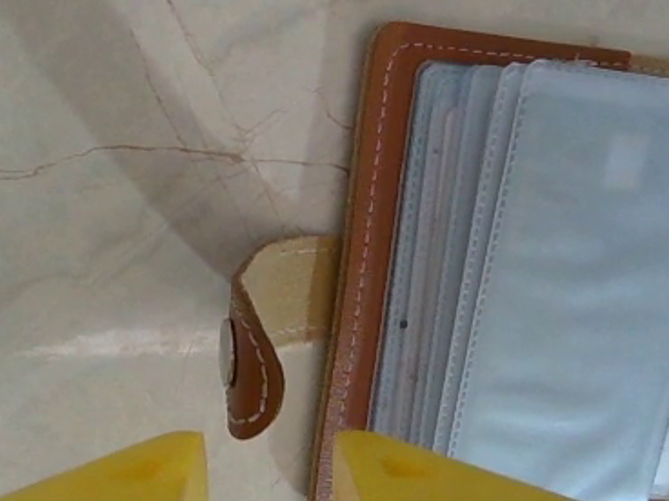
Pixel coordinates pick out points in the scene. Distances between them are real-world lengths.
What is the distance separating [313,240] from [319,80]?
0.03 metres

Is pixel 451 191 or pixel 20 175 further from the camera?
pixel 451 191

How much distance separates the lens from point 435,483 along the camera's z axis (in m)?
0.08

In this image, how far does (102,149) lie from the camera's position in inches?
4.68

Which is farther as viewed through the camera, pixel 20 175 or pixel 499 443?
pixel 499 443

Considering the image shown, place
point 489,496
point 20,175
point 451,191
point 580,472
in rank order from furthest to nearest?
1. point 580,472
2. point 451,191
3. point 20,175
4. point 489,496

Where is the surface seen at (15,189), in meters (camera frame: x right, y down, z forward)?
(-0.054, -0.010, 0.116)

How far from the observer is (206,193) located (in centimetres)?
12.8

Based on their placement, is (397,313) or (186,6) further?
(397,313)

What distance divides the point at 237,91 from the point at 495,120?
0.152ft

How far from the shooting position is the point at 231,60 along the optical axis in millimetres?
123

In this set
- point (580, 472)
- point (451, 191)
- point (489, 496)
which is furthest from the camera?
point (580, 472)

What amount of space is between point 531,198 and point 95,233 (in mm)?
80

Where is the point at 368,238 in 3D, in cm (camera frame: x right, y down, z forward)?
(0.6, -0.2, 13.7)

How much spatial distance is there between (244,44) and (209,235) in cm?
3.5

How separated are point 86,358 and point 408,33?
8.4cm

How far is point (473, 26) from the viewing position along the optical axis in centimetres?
13.8

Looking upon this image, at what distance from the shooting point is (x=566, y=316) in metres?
0.15

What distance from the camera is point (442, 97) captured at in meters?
0.13

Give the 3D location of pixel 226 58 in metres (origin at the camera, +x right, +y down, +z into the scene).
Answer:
(-0.019, -0.034, 0.122)

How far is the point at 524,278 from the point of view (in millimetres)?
144

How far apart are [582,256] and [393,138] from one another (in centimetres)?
4.6

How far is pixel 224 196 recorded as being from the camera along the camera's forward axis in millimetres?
130
